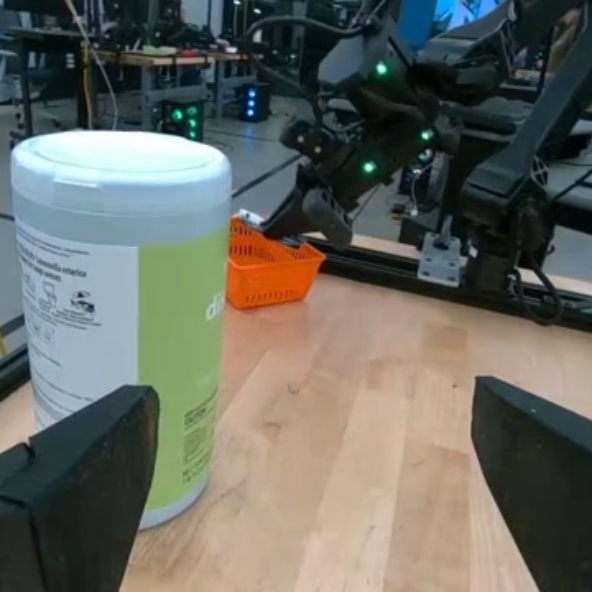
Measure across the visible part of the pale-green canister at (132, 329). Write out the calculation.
Physical size ≈ 10.0 cm
Edge pixels: (25, 329), (221, 329)
Size in the image = 221 − 25 = 196 px
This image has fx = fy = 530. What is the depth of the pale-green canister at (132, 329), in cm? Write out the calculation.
Distance from the camera = focal length × physical size / size in the image = 530 × 10.0 / 196 = 27.0 cm
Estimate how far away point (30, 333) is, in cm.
27.3
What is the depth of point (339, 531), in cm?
33.3
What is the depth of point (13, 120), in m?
5.102
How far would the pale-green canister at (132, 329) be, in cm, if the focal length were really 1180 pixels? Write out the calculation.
Distance from the camera = focal length × physical size / size in the image = 1180 × 10.0 / 196 = 60.2 cm
